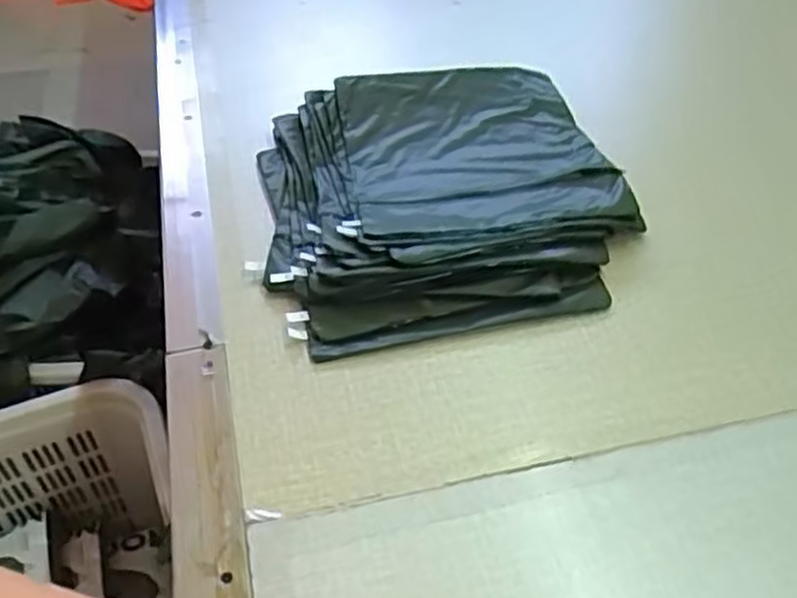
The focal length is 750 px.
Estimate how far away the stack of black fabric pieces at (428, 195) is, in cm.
76.6
